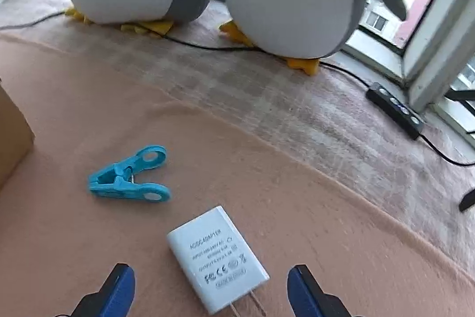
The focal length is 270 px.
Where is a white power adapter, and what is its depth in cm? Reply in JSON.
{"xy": [215, 265], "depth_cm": 13.1}
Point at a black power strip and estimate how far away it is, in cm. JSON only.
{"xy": [394, 110], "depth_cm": 21.0}
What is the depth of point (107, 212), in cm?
16.2
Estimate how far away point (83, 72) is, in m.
0.213
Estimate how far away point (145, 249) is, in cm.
15.4
